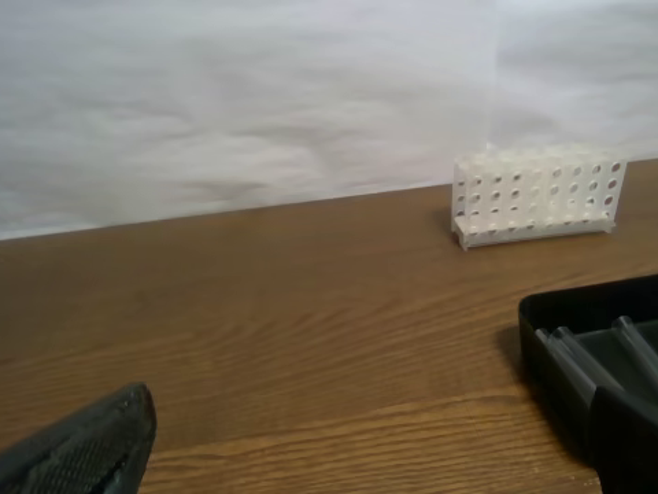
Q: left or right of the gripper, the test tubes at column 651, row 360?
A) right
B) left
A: A
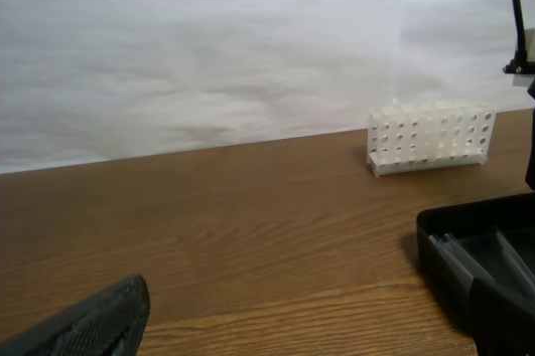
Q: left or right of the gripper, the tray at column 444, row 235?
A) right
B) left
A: A
